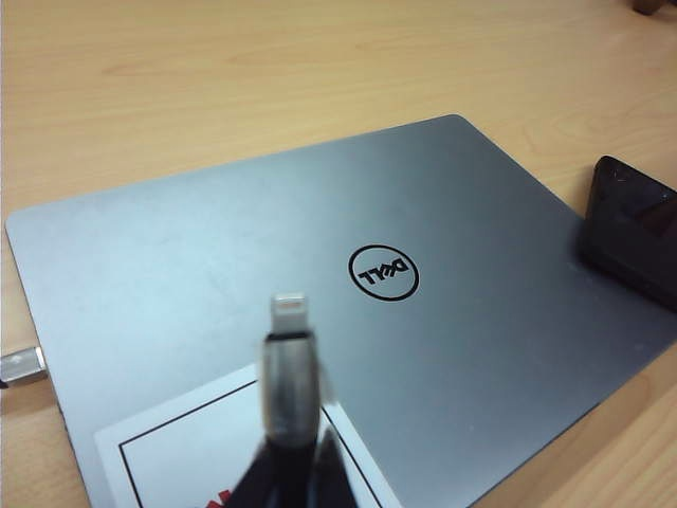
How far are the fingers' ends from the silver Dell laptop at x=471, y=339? 170 millimeters
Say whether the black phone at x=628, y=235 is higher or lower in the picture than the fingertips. higher
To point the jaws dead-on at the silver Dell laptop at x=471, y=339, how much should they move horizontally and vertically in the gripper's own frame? right: 72 millimeters and down: 79 millimeters
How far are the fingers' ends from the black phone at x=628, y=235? 332 millimeters
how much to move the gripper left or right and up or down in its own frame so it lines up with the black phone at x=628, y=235 right: 208 millimeters and down: 76 millimeters
